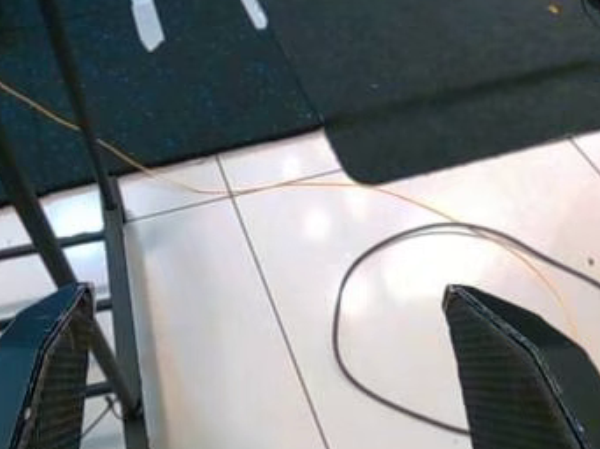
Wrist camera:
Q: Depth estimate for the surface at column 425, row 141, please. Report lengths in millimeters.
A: It's about 1192 mm away.
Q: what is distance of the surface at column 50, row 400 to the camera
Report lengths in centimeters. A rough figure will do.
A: The camera is 8 cm from the surface at column 50, row 400.
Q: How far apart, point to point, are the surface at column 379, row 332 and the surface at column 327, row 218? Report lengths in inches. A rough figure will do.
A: Estimated: 8 in.
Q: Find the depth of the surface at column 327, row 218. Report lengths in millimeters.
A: Roughly 1088 mm.
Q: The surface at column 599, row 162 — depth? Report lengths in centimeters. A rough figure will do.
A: 118 cm, roughly.
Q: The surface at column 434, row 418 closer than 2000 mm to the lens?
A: yes
